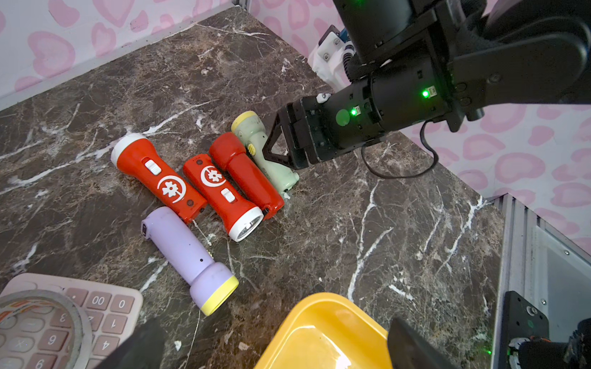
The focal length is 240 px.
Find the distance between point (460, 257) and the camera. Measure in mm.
It's roughly 419 mm from the lens.
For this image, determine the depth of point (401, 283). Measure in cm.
35.7 cm from the camera.
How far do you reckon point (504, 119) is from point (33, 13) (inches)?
Best guess: 29.4 in.
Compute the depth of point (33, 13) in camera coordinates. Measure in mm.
Approximately 282 mm.
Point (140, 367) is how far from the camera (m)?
The camera is 0.073 m from point (140, 367).
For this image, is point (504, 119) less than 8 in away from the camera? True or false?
false
